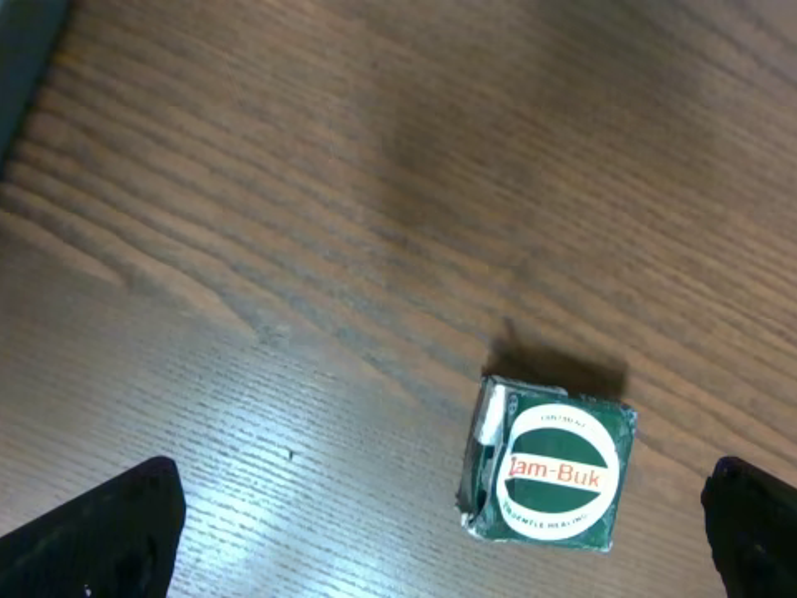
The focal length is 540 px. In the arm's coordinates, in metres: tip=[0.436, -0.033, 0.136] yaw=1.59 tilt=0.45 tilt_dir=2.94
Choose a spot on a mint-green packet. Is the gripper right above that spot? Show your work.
Mint-green packet: at (552, 441)
Where the gripper would land: (401, 369)
Gap right in the image ≈ 0.060 m
Gap up in the image ≈ -0.025 m
Image right, in the arm's axes = (cos(yaw), sin(yaw)) = (cos(1.59), sin(1.59)) = (-0.019, 1.000)
Image up, in the arm's axes = (-sin(yaw), cos(yaw)) = (-1.000, -0.019)
Move = gap right * image right + gap up * image up = 0.060 * (-0.019, 1.000) + (-0.025) * (-1.000, -0.019) = (0.024, 0.060) m
Target = tip + move = (0.436, -0.033) + (0.024, 0.060) = (0.460, 0.027) m
Distance to move = sqrt(0.024^2 + 0.060^2) = 0.065 m
Lined up (within 0.02 m)? 0.065 >= 0.02, so no
